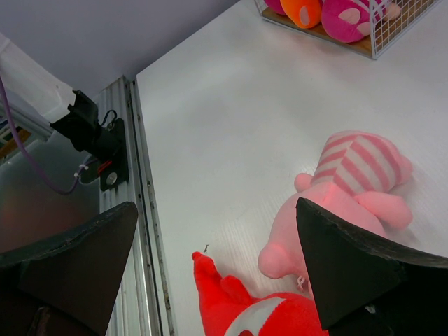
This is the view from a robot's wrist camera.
How far must the jaws travel forward to reach the level of the pink striped animal seen at (361, 164)?
[A] 16.8 inches
[B] 4.2 inches
[C] 8.4 inches
[B]
How far apart sideways are the gripper tips and the pink striped animal seen at (361, 164), and in what direction?
[A] left: 5.8 inches
[B] right: 5.8 inches
[B]
